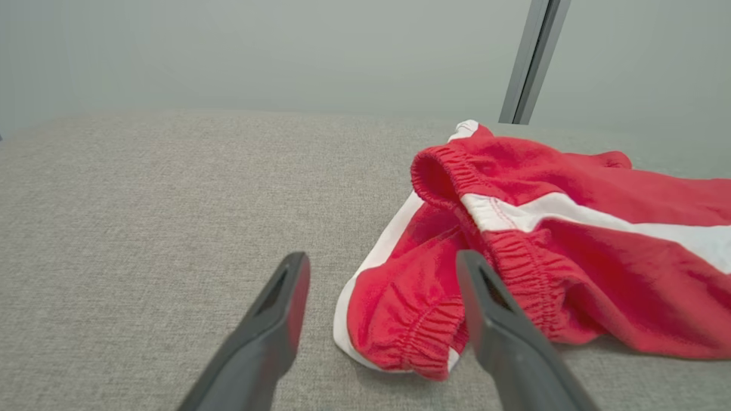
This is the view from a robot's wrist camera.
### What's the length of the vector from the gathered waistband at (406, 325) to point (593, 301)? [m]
0.083 m

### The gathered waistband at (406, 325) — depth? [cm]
14.1 cm

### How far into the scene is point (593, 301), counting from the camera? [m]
0.149 m

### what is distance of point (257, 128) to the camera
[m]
0.368 m

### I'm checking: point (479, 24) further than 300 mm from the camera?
yep

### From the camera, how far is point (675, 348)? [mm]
159 mm

